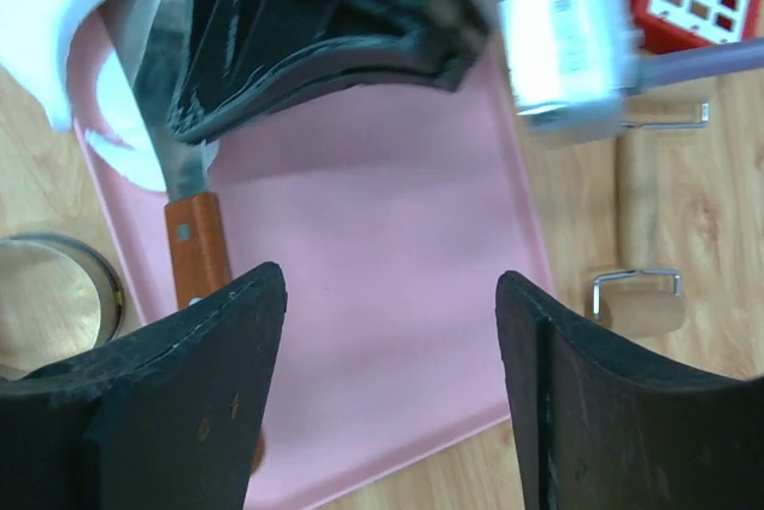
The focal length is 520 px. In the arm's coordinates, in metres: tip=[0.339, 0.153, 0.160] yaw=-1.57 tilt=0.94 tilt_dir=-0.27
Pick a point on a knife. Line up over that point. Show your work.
Knife: at (146, 16)
Where the gripper would land: (312, 255)
Offset right in the picture ≈ -0.078 m
Offset up in the picture ≈ 0.111 m
Picture right, in the arm's axes = (cos(yaw), sin(yaw)) = (cos(-1.57), sin(-1.57)) = (0.001, -1.000)
Picture up, in the arm's axes = (-sin(yaw), cos(yaw)) = (1.000, 0.001)
Move = offset right · picture right + offset up · picture up = -0.078 · (0.001, -1.000) + 0.111 · (1.000, 0.001) = (0.111, 0.078) m
New position = tip + move = (0.339, 0.153) + (0.111, 0.078) = (0.450, 0.231) m
Length of the move = √(0.111² + 0.078²) = 0.136 m
Lined up to begin with (within 0.02 m)? 0.136 ≥ 0.02, so no
